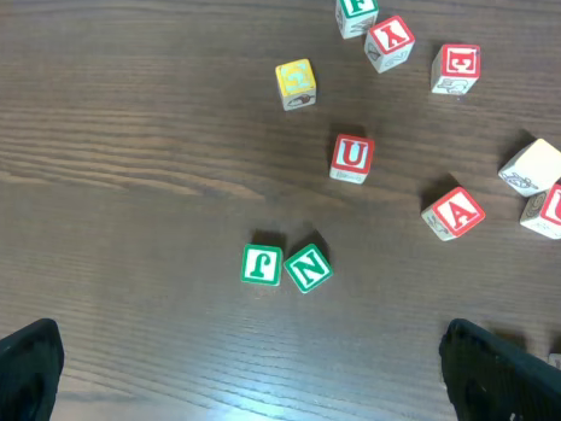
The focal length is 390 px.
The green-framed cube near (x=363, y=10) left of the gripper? No
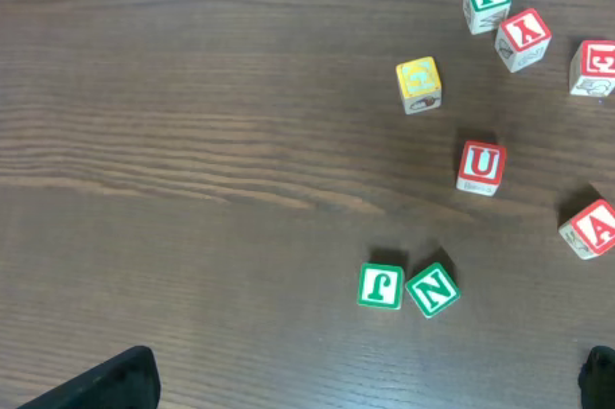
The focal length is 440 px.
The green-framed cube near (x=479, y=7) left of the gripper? No
